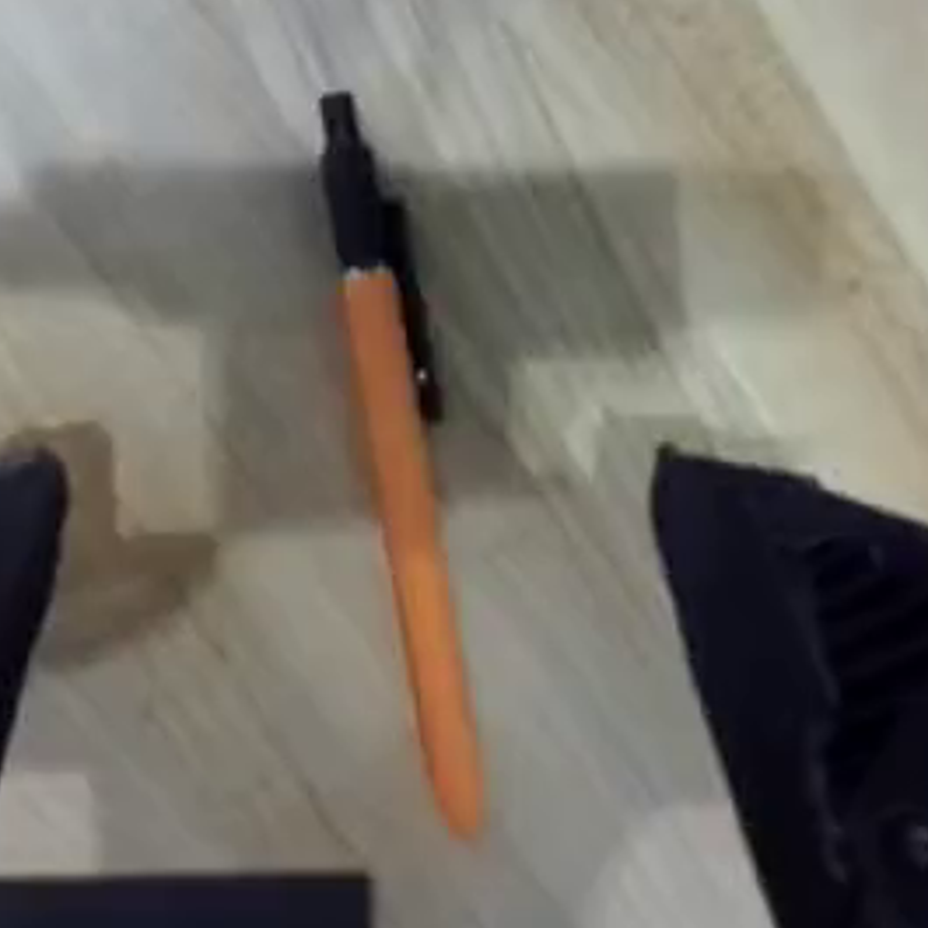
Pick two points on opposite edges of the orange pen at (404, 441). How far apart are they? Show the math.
True size: about 14.6 cm
Edges: (352, 99), (465, 836)
Size in the image = sqrt((465 - 352)^2 + (836 - 99)^2) = 746 px
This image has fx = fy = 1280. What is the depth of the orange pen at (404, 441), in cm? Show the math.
Distance = focal length * true size / size in the image = 1280 * 14.6 / 746 = 25.1 cm
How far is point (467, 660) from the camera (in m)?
0.257
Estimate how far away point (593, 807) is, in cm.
26.4
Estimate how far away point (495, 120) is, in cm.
24.9
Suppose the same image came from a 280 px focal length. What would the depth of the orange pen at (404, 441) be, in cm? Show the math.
Distance = focal length * true size / size in the image = 280 * 14.6 / 746 = 5.5 cm
